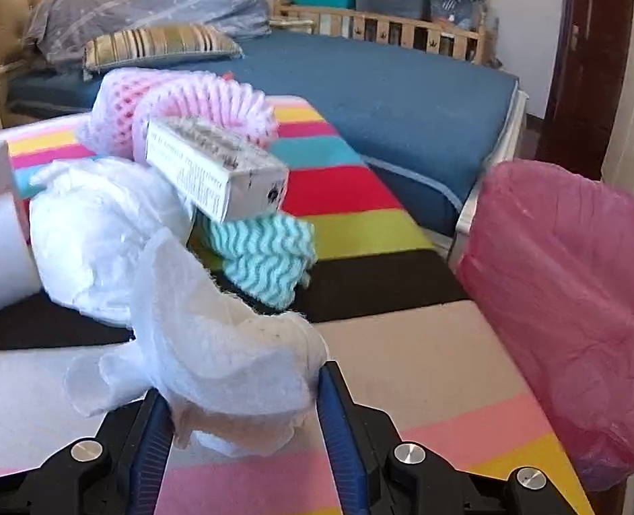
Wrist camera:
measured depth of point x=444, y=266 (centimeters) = 23
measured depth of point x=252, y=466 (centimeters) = 13
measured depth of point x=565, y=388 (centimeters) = 18
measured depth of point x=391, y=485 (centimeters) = 7
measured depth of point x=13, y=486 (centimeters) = 6
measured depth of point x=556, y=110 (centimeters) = 305
